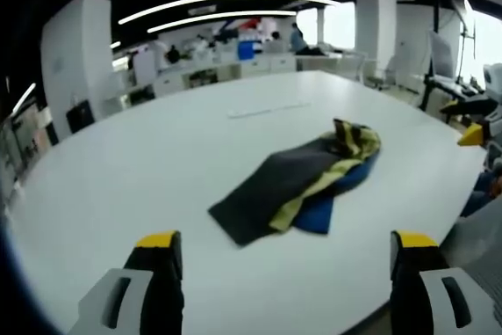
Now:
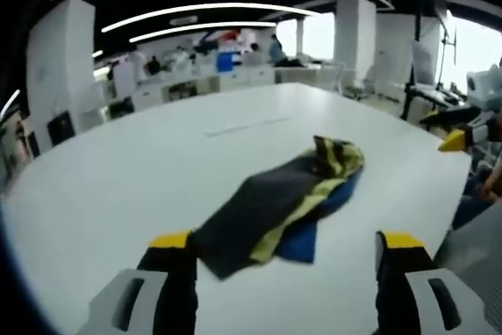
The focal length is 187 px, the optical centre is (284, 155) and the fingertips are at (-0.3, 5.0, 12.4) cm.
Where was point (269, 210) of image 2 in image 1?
[289, 184]
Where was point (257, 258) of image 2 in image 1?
[276, 226]
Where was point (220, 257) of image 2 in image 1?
[240, 226]
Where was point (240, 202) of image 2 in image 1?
[261, 177]
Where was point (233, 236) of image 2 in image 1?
[254, 207]
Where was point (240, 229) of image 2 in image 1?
[261, 199]
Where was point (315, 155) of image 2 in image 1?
[334, 137]
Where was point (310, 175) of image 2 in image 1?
[329, 154]
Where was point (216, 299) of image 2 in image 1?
[234, 264]
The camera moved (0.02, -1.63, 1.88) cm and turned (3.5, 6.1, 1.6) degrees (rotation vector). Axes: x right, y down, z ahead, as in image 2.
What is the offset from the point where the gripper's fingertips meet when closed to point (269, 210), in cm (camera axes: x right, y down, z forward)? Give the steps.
In image 1: (289, 184)
Lens distortion: too large to triangulate
Depth by eye ≈ 23.3 cm
Right of the camera ≈ -1.8 cm
Down from the camera ≈ 7.0 cm
From the fingertips = (right, down, depth) − fingertips = (-1.8, 7.0, 23.3) − (-0.3, 5.0, 12.4) = (-1.5, 2.0, 10.9) cm
Is that point where the fingertips would close? no
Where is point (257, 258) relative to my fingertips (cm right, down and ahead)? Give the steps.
In image 1: (276, 226)
Lens distortion: too large to triangulate
Depth by eye ≈ 20.0 cm
Right of the camera ≈ -3.2 cm
Down from the camera ≈ 12.3 cm
From the fingertips = (right, down, depth) − fingertips = (-3.2, 12.3, 20.0) − (-0.3, 5.0, 12.4) = (-2.9, 7.3, 7.6) cm
Is that point where the fingertips would close? no
